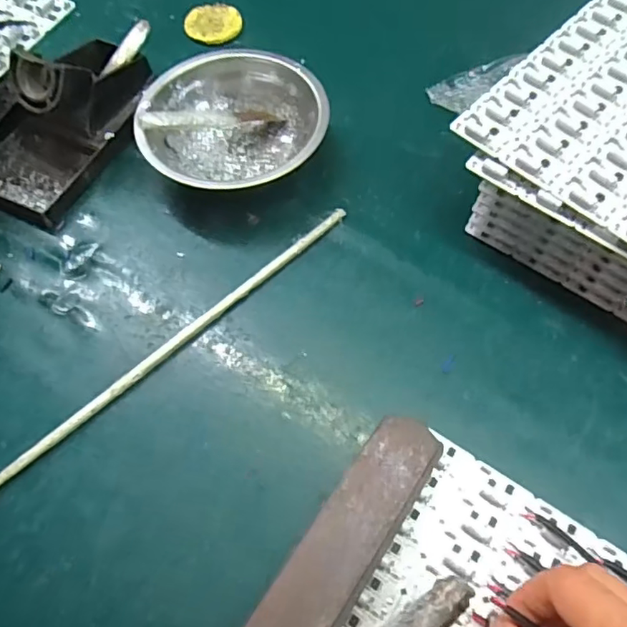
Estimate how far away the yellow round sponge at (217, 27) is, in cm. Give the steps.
Endpoints: (183, 24), (243, 24)
Actual size ≈ 5.1 cm
Apparent size = 243 − 183 = 60 px
Focal length ≈ 550 px
Distance from the camera = focal length × actual size / apparent size = 550 × 5.1 / 60 = 46.8 cm
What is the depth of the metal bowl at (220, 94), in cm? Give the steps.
Endpoints: (132, 120), (329, 120)
Actual size ≈ 14.0 cm
Apparent size = 329 − 132 = 197 px
Distance from the camera = focal length × actual size / apparent size = 550 × 14.0 / 197 = 39.1 cm
